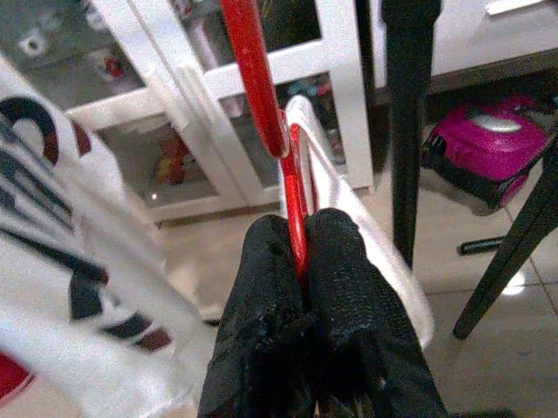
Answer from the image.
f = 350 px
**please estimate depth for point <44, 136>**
32.8 centimeters

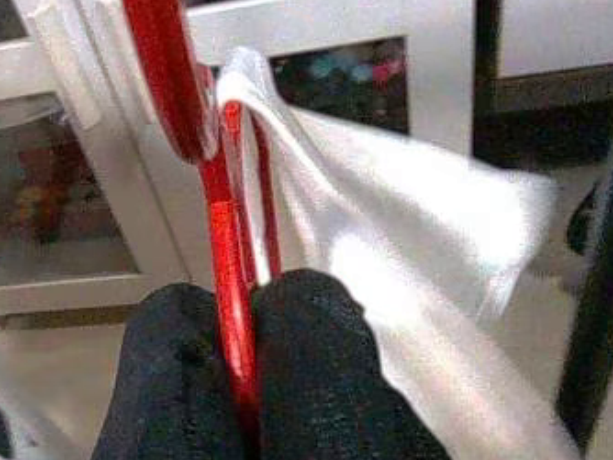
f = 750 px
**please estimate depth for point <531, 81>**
85.5 centimeters

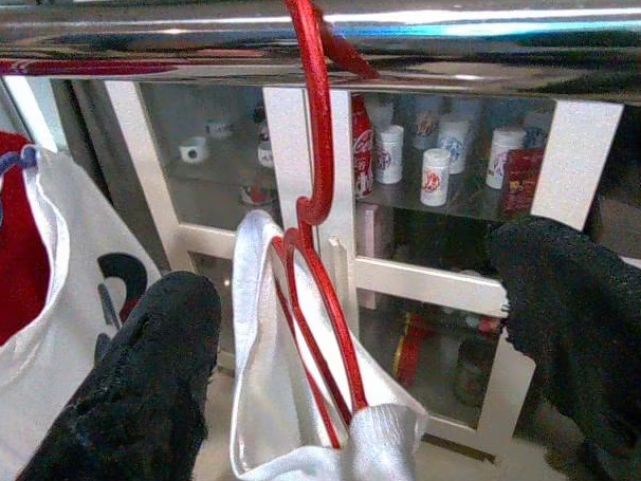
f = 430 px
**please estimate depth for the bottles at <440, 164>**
66.6 centimeters

